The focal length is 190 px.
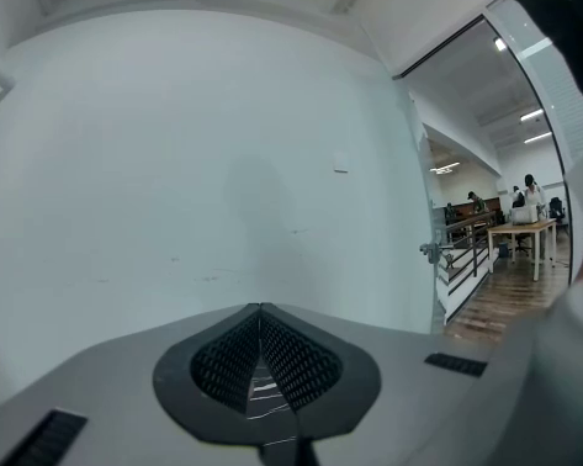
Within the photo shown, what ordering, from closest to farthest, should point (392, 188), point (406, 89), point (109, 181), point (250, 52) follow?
point (109, 181) < point (250, 52) < point (392, 188) < point (406, 89)

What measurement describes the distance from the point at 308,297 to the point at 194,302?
0.47m

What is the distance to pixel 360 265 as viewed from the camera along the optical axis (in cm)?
94.3

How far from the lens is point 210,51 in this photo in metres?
0.59

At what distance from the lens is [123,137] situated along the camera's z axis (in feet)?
1.53

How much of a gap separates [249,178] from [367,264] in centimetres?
73.4

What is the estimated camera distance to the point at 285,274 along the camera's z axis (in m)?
0.76

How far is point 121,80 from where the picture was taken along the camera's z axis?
42.3 centimetres

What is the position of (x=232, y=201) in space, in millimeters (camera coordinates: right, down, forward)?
(-221, -118, 666)

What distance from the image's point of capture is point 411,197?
116.2cm

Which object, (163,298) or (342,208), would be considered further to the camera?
(342,208)

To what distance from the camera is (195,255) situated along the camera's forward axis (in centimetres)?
60.9

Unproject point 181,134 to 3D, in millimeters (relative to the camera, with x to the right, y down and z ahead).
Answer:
(-407, -373, 568)

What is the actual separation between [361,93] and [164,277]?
57.71 inches

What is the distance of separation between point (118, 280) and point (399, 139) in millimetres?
1721

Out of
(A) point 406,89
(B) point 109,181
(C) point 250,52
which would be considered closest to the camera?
(B) point 109,181

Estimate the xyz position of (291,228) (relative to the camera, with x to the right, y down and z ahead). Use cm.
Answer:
(0.1, -1.8, 77.4)

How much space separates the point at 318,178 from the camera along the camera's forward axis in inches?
32.83

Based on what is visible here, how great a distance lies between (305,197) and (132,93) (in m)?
0.87

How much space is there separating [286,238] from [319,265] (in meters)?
0.20

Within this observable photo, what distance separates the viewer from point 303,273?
31.44 inches

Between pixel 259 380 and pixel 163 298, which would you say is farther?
pixel 163 298
